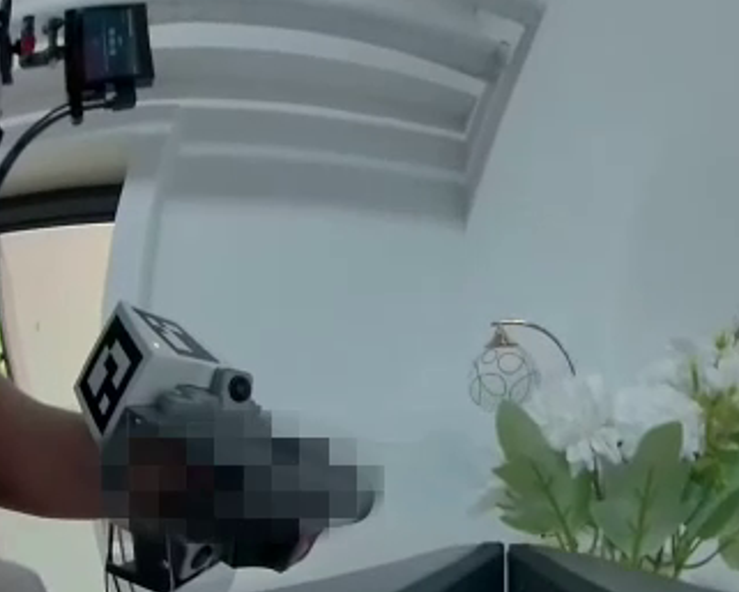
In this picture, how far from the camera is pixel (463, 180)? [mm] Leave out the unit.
1186
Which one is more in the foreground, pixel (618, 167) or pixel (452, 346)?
pixel (618, 167)
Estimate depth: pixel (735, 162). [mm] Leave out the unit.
276
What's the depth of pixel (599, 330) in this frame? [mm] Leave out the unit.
491
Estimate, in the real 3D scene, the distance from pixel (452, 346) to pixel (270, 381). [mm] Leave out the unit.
528
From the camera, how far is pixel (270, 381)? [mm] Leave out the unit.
956
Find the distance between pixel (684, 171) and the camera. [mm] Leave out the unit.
353
